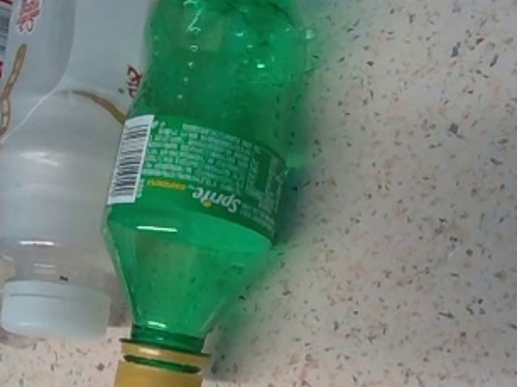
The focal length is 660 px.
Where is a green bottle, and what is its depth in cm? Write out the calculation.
Location: (205, 205)
Edges: (115, 166), (281, 196)
Apparent size = √((281 − 115)² + (196 − 166)²) = 169 px
Physical size ≈ 5.8 cm
Distance = focal length × physical size / apparent size = 660 × 5.8 / 169 = 22.7 cm
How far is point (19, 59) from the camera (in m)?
0.258
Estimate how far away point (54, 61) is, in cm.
25.3
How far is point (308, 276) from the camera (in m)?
0.254
